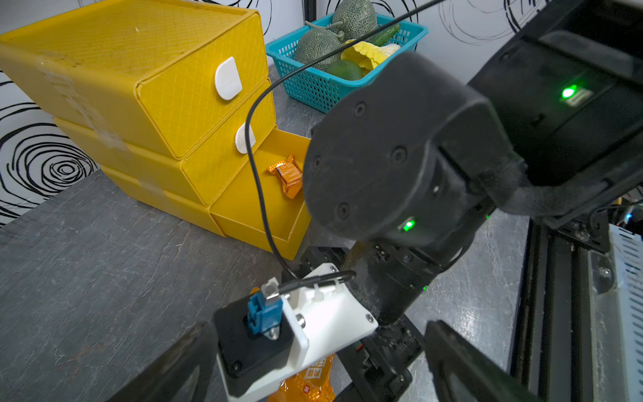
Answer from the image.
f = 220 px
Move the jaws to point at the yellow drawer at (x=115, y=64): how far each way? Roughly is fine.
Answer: 7 inches left / 4 inches up
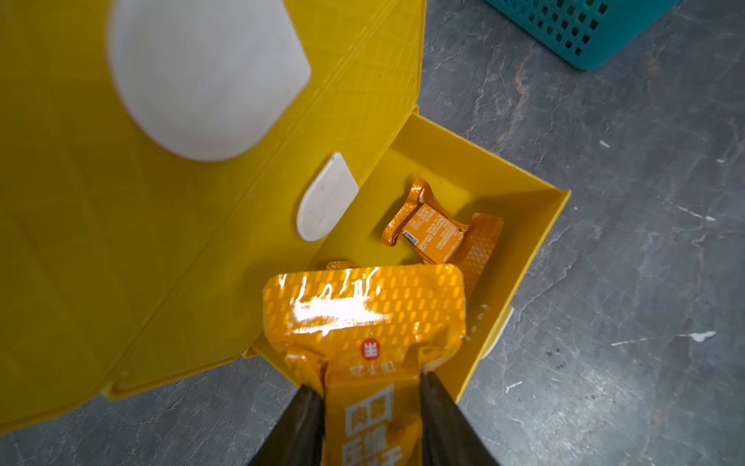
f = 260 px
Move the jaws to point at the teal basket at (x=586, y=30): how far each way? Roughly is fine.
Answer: 7 inches right / 5 inches up
